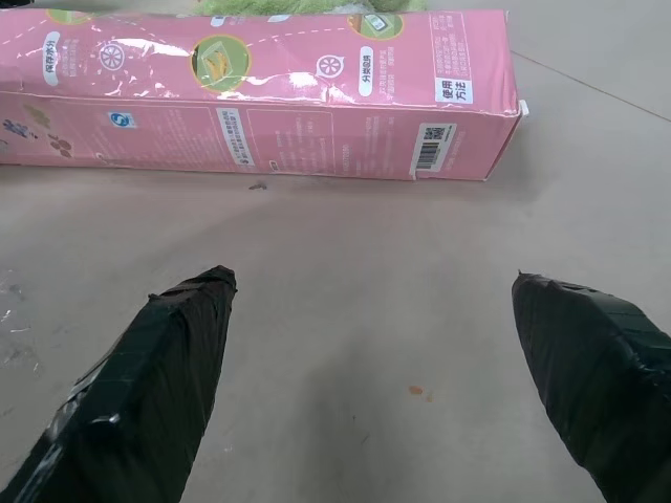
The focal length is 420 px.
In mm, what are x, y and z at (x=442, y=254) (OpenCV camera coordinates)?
(46, 1, 169)

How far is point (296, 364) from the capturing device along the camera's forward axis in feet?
0.459

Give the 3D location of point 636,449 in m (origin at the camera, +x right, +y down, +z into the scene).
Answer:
(0.045, 0.029, 0.060)

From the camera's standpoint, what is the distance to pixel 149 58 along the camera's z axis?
6.51 inches

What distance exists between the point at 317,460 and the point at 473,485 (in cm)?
4.5

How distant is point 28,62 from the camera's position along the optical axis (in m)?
0.166

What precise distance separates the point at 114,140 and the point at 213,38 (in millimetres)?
65

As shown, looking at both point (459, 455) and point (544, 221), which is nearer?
point (459, 455)

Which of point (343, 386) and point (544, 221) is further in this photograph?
point (544, 221)

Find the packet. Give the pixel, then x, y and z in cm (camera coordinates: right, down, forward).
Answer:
(262, 88), at (-2.7, -6.5, 16.4)

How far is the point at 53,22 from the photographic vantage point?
17.0 cm

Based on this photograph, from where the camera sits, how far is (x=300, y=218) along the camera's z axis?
0.184m

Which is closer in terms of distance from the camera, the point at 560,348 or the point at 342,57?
the point at 560,348

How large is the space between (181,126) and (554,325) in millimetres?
159

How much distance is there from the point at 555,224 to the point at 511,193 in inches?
0.95

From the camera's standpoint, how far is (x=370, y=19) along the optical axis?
17.6cm

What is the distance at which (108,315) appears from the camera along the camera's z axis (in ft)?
0.503

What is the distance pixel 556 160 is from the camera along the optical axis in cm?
20.3
